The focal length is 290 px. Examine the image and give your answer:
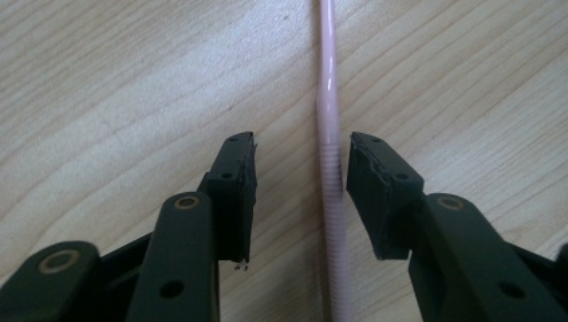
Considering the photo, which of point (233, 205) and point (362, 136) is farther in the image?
point (362, 136)

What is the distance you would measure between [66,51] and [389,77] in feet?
0.391

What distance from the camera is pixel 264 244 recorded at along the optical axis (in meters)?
0.117

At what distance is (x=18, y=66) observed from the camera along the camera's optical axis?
99 millimetres

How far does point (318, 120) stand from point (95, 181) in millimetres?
87

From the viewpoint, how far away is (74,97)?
0.335ft

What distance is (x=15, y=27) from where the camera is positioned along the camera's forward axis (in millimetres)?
98

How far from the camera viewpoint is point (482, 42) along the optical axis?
11.9cm

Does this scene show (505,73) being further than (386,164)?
Yes

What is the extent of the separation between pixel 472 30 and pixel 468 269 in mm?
108

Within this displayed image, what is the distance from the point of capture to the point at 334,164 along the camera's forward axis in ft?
0.370

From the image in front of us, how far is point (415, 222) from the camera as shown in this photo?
7.4cm

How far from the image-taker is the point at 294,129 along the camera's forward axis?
0.113m

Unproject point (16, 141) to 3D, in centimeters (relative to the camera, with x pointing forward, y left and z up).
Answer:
(10.2, 9.4, 0.7)

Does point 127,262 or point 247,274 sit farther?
point 247,274

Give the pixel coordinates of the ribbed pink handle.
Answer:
(332,195)

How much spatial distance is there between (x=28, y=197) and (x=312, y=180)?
0.344 ft

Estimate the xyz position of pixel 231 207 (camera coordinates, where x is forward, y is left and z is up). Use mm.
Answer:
(74, 13, -12)
